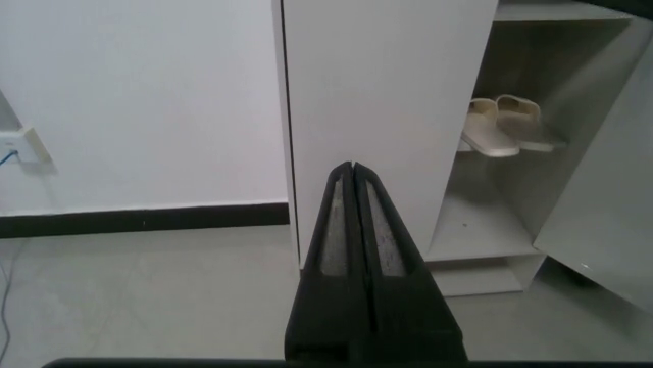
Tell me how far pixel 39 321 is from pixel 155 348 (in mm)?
269

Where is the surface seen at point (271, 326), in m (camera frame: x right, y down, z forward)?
(-0.106, 0.275, 0.667)

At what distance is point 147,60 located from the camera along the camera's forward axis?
61.8cm

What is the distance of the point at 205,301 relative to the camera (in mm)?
710

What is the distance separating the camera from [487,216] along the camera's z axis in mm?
714

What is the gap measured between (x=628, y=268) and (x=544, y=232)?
12.4 centimetres

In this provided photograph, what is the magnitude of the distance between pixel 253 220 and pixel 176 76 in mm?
377

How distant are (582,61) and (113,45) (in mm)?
794

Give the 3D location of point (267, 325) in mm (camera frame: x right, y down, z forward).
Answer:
(-115, 274, 670)

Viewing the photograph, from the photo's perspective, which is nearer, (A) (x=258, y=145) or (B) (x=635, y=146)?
(B) (x=635, y=146)

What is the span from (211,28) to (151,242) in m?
0.531

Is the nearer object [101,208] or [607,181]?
[607,181]

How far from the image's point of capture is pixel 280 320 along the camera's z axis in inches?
26.56

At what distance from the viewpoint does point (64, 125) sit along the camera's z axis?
2.230 ft

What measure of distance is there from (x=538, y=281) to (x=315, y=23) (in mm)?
748

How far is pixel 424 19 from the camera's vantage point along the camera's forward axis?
14.29 inches

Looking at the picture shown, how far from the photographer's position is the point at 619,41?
1.522 feet

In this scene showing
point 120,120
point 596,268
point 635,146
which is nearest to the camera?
point 635,146

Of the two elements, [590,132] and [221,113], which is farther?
[221,113]

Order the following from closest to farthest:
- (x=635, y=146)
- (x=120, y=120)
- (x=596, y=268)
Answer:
(x=635, y=146) → (x=596, y=268) → (x=120, y=120)

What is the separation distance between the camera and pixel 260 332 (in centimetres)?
65.9

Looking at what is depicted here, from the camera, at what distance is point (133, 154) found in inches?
28.73

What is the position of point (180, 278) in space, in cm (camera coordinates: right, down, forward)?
(-32.7, 20.3, 75.3)
